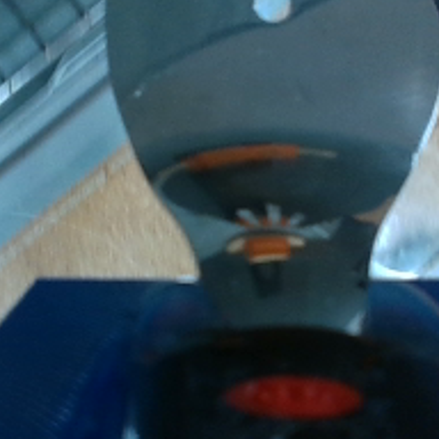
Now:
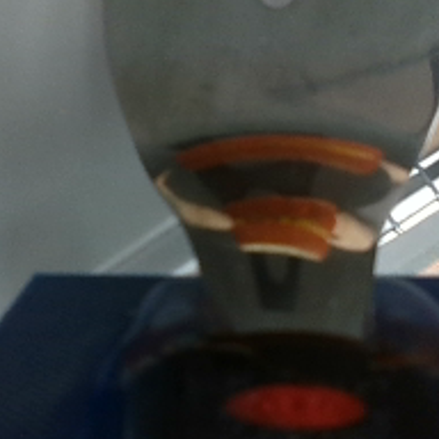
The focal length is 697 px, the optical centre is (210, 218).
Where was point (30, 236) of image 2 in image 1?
out of view
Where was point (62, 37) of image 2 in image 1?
out of view
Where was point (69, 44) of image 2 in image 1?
out of view
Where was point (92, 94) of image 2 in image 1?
out of view
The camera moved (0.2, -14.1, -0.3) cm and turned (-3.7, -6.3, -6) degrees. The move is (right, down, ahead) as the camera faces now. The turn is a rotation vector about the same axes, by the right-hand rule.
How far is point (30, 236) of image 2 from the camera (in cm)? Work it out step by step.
In image 1: out of view, so can't triangulate
Estimated depth ≈ 13.7 cm
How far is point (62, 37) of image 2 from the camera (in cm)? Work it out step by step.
In image 1: out of view, so can't triangulate
Estimated depth ≈ 13.6 cm
